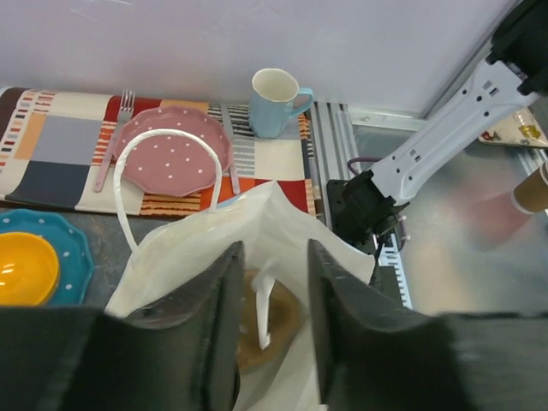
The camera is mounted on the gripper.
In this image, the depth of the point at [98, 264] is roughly 48.4 centimetres.
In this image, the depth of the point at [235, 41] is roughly 60.0 centimetres.
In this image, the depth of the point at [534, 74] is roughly 32.0 centimetres.
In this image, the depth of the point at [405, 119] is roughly 77.0 centimetres.
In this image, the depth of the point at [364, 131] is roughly 73.0 centimetres.
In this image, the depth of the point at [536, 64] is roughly 32.0 centimetres.
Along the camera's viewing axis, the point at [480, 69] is 34.6 centimetres out.
